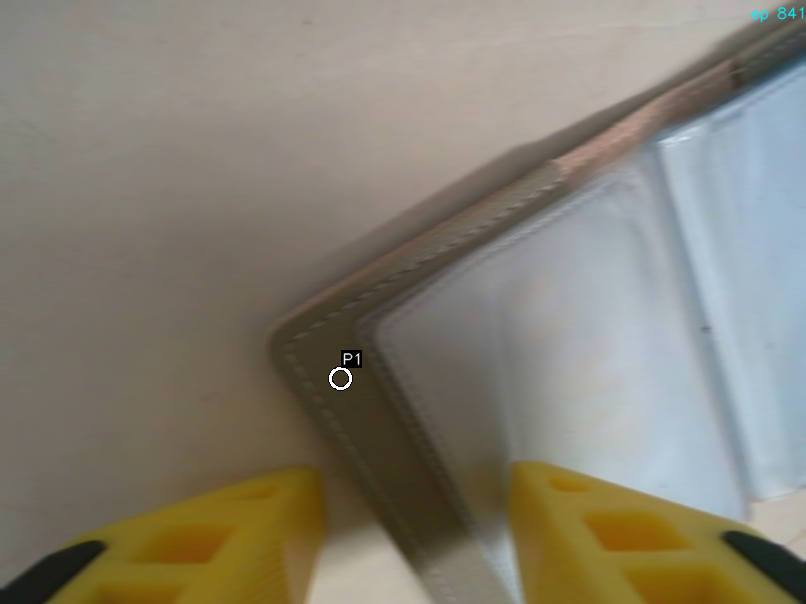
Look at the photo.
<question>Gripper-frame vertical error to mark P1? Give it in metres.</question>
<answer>up 0.023 m</answer>
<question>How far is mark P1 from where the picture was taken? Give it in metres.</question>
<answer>roughly 0.085 m</answer>
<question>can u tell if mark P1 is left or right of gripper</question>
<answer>left</answer>
